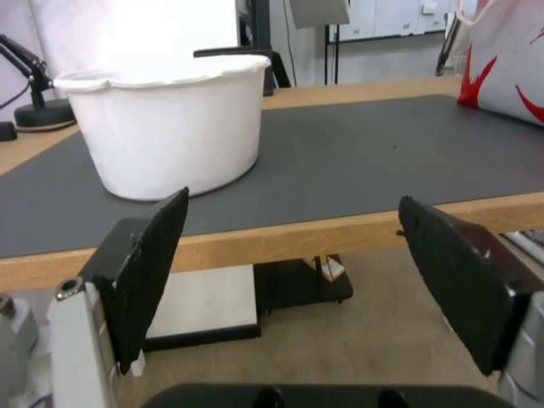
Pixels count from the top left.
Q1. Report the depth value at the point at (247,224). Answer in millimeters. Just the number.
A1. 260

Q2. In this picture, how far from the camera is the point at (373,177), in millimeters? Just the number.
A2. 318

Q3. the point at (319,290) vs the point at (114,87), which is further away
A3. point at (319,290)

Q4. The point at (468,300) and the point at (306,290): which one is nearer to the camera?
A4. point at (468,300)

Q5. How much distance separates the camera from the point at (270,358), in millimeters? Just the number.
A5. 1088

